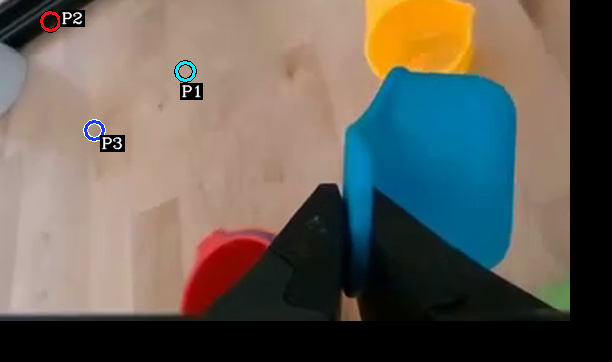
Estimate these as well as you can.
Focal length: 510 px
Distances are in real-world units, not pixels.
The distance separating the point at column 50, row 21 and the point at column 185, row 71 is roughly 0.243 m.
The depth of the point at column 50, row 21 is 0.589 m.
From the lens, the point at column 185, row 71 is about 0.452 m away.
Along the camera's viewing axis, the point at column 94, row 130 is 0.488 m out.
